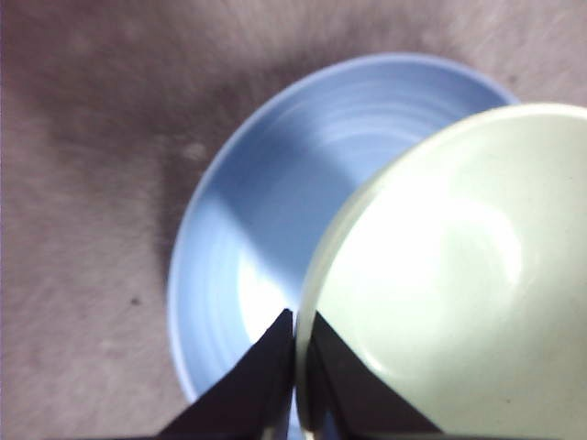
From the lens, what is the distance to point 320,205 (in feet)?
0.623

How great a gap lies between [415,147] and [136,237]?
12.6cm

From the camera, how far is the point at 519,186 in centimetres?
15.1

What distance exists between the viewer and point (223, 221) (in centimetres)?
17.4

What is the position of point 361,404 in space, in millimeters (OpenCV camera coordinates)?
(11, 33, 74)

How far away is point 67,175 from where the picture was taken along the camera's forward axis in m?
0.167

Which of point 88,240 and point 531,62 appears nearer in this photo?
point 88,240

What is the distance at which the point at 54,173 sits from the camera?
16.6cm

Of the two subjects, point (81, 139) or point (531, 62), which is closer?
point (81, 139)

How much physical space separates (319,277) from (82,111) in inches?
4.99

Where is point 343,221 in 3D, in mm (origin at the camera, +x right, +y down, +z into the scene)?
(10, 0, 100)

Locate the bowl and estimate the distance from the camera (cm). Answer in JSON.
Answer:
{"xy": [458, 276], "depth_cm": 17.1}

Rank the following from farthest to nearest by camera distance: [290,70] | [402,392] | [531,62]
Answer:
[531,62]
[290,70]
[402,392]

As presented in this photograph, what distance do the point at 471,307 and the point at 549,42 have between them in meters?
0.154

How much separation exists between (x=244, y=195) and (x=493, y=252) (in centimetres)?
10.4

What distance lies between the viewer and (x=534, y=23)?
0.718 feet

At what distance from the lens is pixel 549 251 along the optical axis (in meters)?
0.161

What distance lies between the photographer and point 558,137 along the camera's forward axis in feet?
0.419

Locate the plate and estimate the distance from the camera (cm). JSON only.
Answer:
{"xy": [247, 239], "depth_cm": 18.2}
